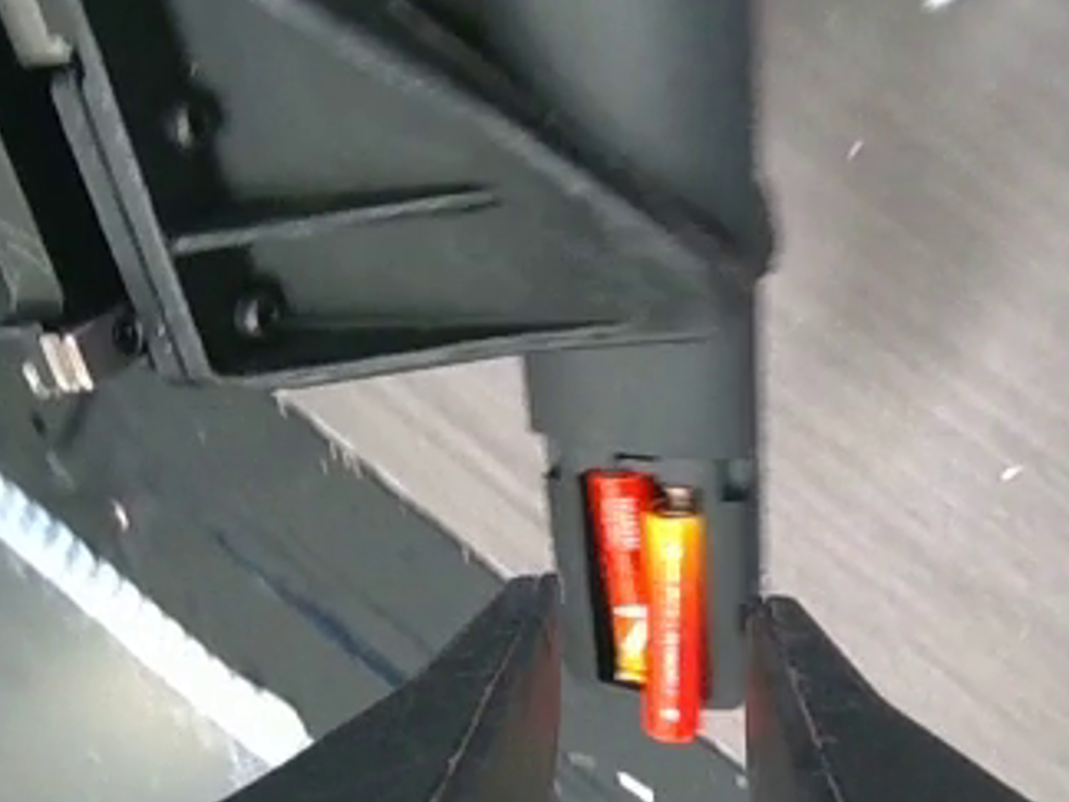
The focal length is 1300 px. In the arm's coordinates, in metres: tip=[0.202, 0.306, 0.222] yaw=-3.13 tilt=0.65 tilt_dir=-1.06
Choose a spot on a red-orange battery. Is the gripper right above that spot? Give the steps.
Red-orange battery: at (618, 493)
Where the gripper would land: (936, 295)
Error right in the image ≈ -0.027 m
Error up in the image ≈ -0.008 m
Image right, in the arm's axes = (cos(yaw), sin(yaw)) = (cos(-3.13), sin(-3.13)) = (-1.000, -0.012)
Image up, in the arm's axes = (-sin(yaw), cos(yaw)) = (0.012, -1.000)
Move = error right * image right + error up * image up = -0.027 * (-1.000, -0.012) + (-0.008) * (0.012, -1.000) = (0.027, 0.008) m
New position = tip + move = (0.202, 0.306) + (0.027, 0.008) = (0.229, 0.314) m
Distance to move = sqrt(0.027^2 + 0.008^2) = 0.028 m
Lined up (within 0.02 m)? 0.028 >= 0.02, so no
